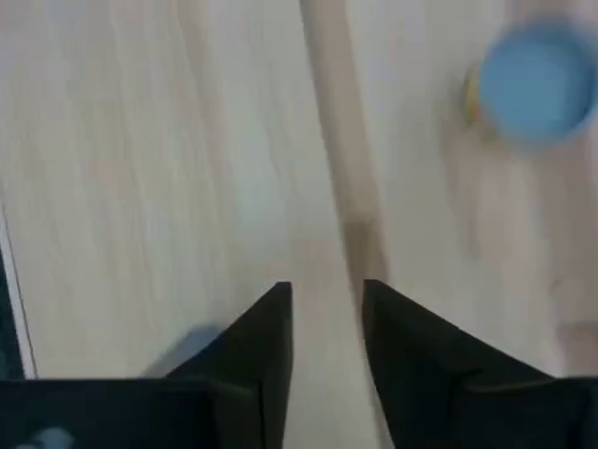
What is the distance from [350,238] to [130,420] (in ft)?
0.752

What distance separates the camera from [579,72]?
0.214 metres

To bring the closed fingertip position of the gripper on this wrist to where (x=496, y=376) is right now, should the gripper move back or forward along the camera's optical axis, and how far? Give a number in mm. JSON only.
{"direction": "back", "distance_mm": 51}

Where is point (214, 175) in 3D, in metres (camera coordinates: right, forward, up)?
(-0.046, 0.219, 0.027)

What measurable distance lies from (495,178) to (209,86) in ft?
0.580

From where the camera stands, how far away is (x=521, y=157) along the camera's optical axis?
0.246 metres

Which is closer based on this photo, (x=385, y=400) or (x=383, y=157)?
(x=385, y=400)

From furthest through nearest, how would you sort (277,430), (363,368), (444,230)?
(444,230) > (363,368) > (277,430)

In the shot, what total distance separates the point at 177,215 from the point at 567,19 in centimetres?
25.3

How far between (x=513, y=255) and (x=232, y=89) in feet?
0.633

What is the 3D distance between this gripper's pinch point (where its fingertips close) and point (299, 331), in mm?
114

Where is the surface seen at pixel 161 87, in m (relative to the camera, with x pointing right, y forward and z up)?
(-0.076, 0.221, 0.075)

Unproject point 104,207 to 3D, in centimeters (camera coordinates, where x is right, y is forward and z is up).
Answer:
(-11.1, 22.7, 1.0)

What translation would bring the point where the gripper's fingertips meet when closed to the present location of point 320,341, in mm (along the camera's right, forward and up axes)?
(4, 107, -42)

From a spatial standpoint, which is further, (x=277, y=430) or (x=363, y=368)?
(x=363, y=368)

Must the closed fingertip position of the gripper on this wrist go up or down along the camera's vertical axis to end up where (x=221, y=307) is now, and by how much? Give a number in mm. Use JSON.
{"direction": "down", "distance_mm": 25}

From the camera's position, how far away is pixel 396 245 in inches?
10.08

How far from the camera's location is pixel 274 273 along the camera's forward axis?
0.218 meters

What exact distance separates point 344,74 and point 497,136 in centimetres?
10.1

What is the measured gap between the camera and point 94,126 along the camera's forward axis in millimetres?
226

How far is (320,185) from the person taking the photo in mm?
214

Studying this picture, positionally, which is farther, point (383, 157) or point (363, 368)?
point (383, 157)

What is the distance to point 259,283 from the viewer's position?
0.219 m

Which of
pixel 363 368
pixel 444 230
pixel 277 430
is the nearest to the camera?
pixel 277 430

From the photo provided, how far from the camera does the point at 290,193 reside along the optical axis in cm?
21.6

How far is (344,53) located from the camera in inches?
10.07

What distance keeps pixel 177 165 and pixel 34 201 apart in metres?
0.091
